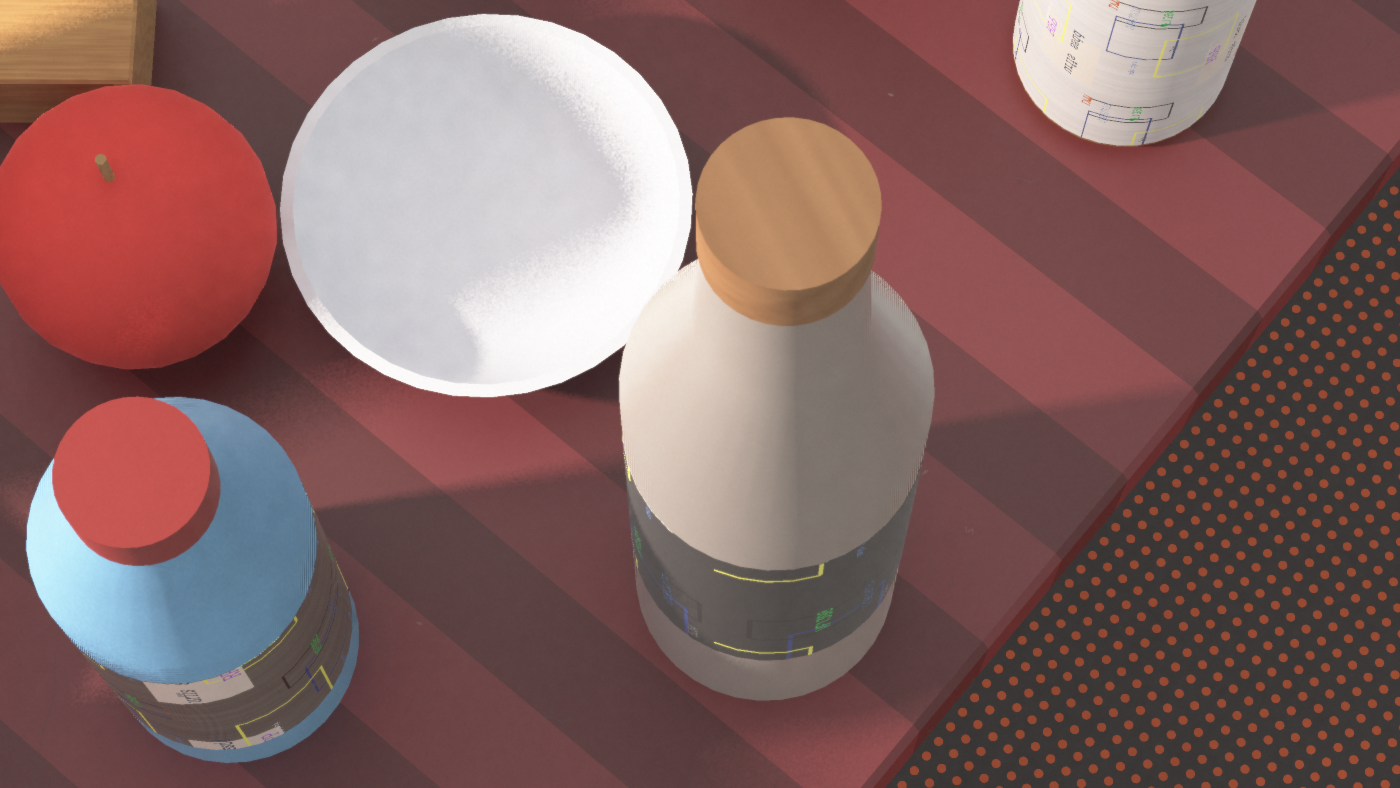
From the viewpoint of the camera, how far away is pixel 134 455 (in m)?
0.580

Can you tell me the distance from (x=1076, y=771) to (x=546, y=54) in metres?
0.691

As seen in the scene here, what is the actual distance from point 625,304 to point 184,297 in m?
0.103

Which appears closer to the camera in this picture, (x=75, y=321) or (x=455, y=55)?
(x=75, y=321)

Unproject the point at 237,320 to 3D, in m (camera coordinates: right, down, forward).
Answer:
(-0.107, -0.017, 0.704)

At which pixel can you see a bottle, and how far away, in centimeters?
[194, 576], 59.5 centimeters

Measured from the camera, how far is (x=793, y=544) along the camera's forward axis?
57.6 cm

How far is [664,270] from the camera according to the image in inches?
27.84

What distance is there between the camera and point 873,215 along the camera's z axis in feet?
1.612

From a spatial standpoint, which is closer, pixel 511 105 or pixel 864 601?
pixel 864 601

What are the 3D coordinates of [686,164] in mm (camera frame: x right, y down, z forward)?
(-3, -54, 715)

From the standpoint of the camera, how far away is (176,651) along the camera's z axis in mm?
606

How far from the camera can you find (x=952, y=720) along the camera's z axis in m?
1.351

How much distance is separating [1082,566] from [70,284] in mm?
767

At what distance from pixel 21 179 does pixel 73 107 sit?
0.069 ft

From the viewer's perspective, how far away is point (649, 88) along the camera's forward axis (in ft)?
2.367

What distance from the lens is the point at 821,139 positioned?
1.626ft

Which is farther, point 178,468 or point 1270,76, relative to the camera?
point 1270,76
